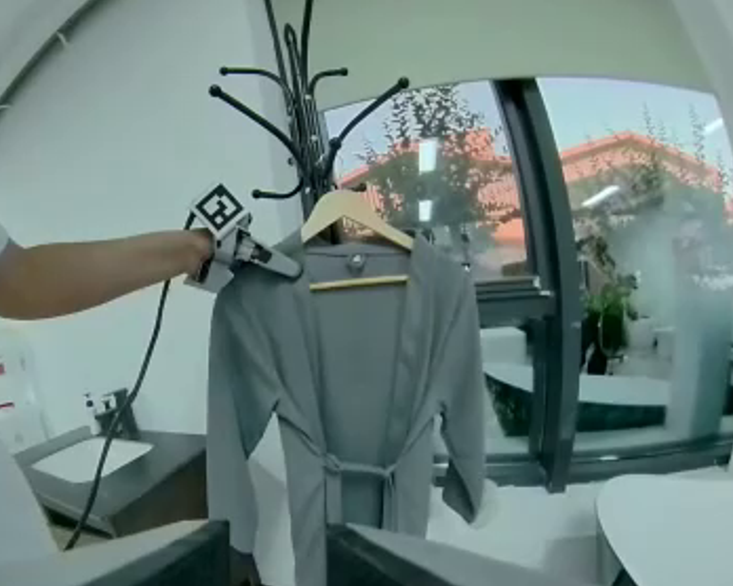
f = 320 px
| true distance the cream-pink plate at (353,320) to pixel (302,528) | Cream-pink plate not found. |
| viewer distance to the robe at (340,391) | 522 mm. |
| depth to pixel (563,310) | 938 mm. |
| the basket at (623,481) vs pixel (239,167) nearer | No basket in view. |
